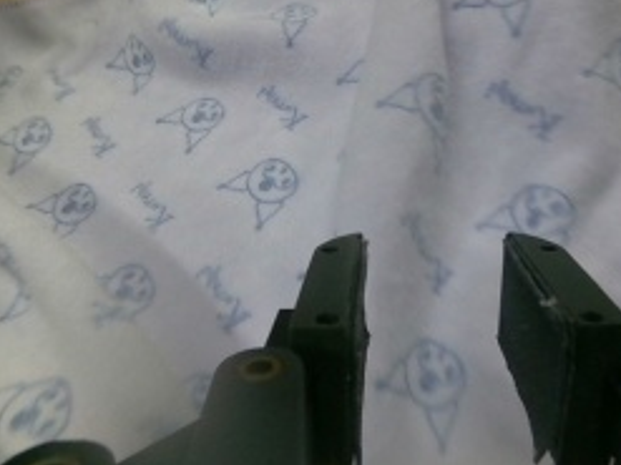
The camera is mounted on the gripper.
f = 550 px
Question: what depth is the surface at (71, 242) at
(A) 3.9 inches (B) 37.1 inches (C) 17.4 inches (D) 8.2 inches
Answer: D

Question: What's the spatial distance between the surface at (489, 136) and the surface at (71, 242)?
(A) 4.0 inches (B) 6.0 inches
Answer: B

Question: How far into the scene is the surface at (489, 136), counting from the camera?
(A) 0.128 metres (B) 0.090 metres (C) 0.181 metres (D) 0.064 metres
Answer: C

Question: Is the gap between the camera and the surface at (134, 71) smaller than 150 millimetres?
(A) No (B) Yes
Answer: A

